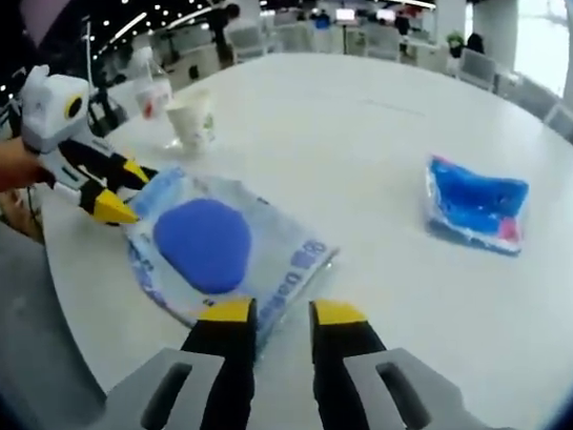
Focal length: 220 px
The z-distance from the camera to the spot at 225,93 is 0.504 meters.
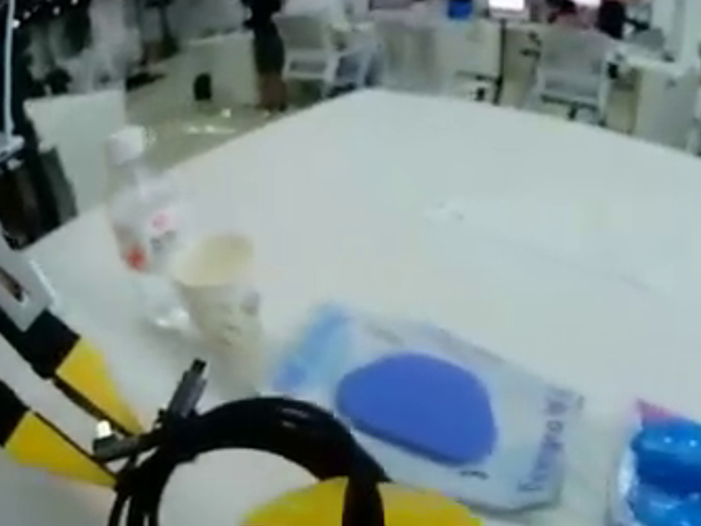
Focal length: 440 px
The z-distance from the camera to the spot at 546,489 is 0.214 meters.
